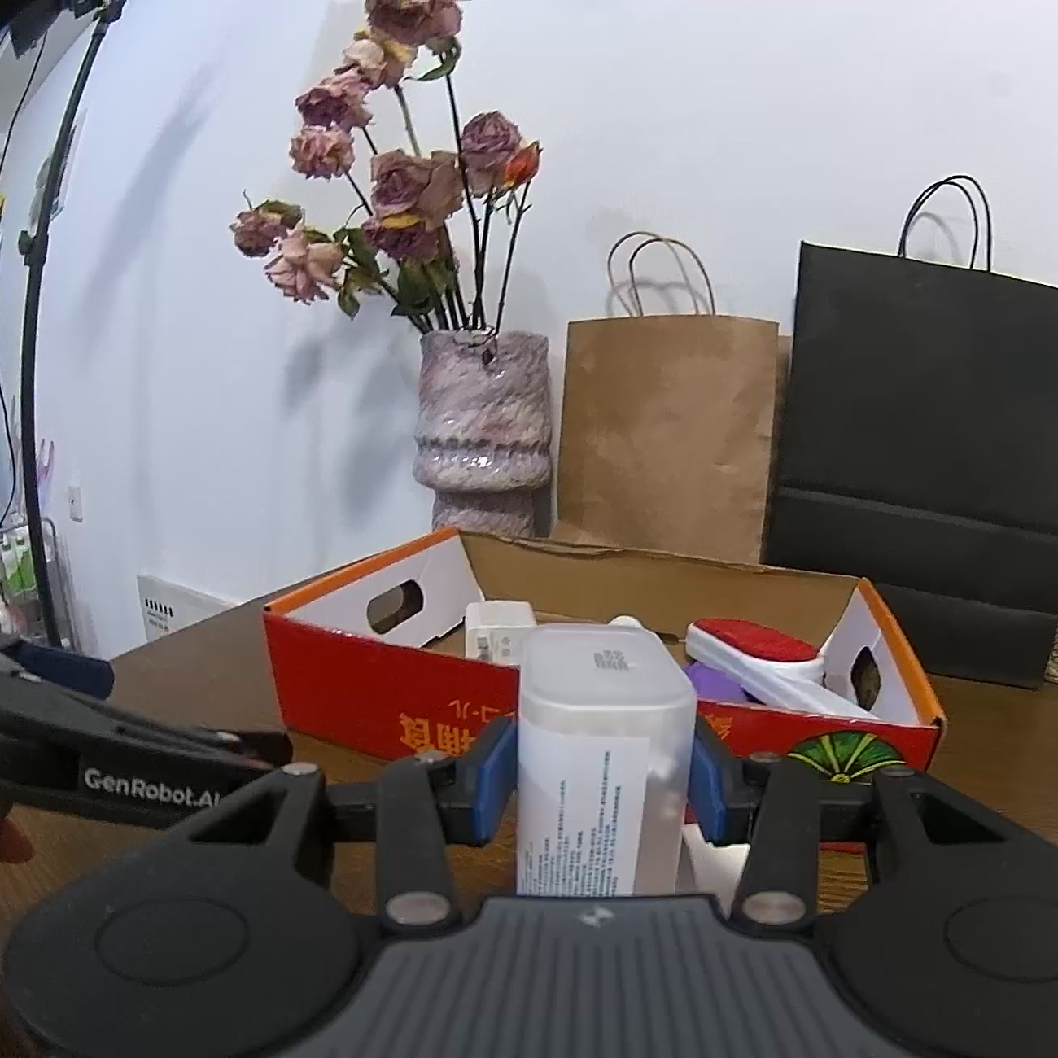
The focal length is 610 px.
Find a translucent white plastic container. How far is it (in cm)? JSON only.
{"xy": [602, 733], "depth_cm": 11.3}
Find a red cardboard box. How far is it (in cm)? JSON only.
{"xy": [403, 701], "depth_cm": 27.0}
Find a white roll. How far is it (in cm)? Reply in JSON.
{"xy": [712, 863], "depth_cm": 17.8}
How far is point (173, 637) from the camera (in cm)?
40.0
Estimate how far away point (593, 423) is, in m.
0.550
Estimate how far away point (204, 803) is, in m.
0.109
